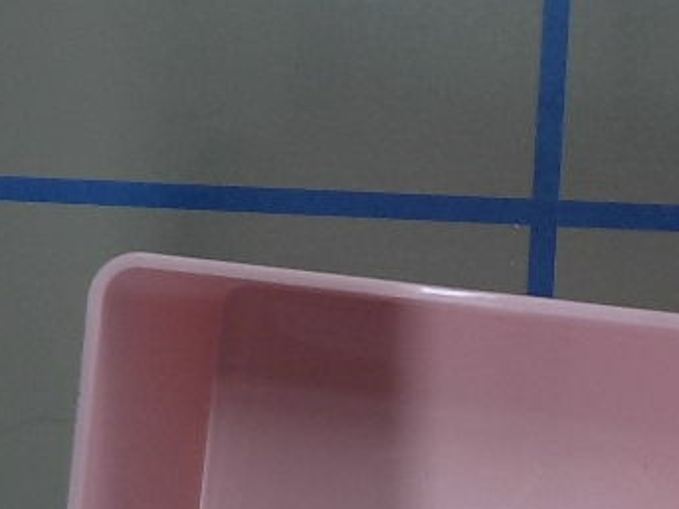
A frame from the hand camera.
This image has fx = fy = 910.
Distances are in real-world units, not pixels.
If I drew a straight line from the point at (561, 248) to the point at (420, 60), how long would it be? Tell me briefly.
I get 9.1 cm.
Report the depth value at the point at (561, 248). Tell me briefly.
I'd say 34.8 cm.
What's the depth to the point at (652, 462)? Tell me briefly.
That's 33.9 cm.
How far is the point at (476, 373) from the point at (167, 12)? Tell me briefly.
~18.9 cm
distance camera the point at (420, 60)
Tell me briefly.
Somewhere near 35.6 cm.
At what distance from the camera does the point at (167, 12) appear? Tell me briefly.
Around 37.3 cm.
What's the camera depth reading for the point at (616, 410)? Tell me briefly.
34.1 cm.
